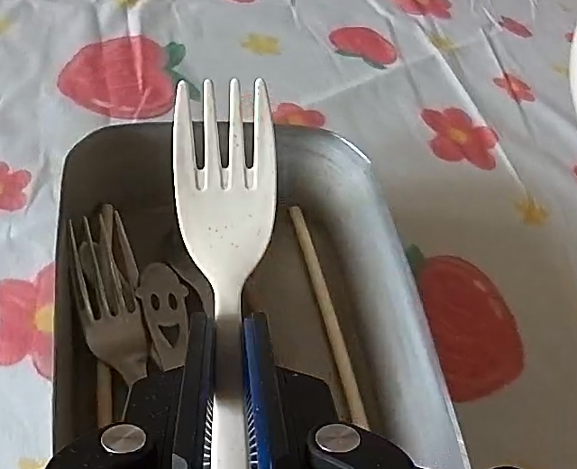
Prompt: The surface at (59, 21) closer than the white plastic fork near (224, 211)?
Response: No

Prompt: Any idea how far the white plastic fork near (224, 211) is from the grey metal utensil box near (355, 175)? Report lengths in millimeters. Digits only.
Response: 104

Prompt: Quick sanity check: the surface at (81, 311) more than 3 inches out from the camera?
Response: Yes

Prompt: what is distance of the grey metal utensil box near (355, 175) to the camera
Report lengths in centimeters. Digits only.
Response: 22.9

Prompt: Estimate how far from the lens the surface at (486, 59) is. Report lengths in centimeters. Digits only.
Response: 40.8

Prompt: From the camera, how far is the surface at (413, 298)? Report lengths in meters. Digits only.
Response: 0.190

